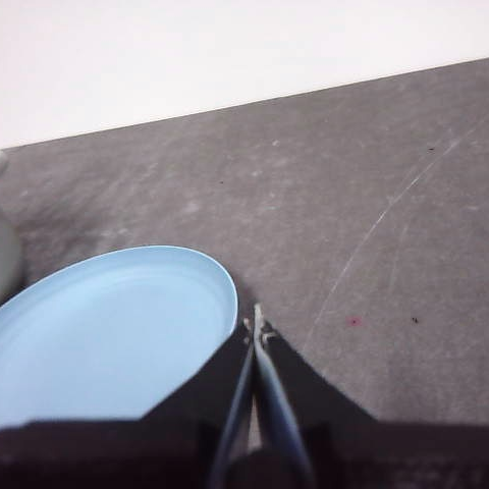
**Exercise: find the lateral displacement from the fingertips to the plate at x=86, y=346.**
Just about 118 millimeters left.

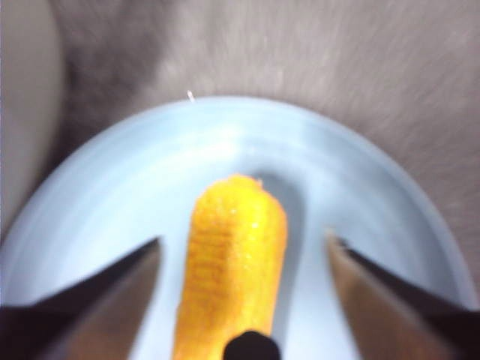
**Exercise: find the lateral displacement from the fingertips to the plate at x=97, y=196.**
Just about 72 millimeters left.

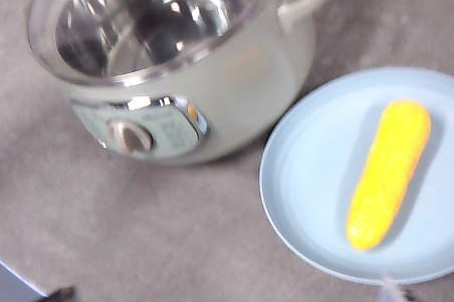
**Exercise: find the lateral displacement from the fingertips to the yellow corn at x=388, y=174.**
Just about 119 millimeters right.

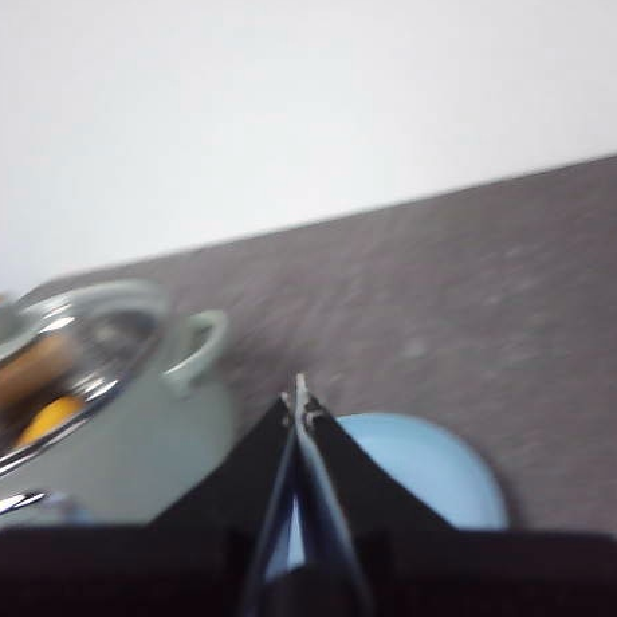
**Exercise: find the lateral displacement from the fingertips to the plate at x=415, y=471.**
Just about 79 millimeters right.

